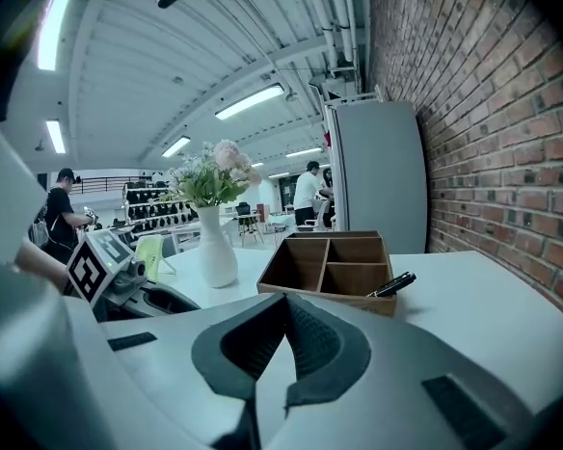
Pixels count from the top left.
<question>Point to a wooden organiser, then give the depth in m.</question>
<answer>(331, 266), 0.2 m</answer>
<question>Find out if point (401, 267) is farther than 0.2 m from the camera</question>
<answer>yes</answer>
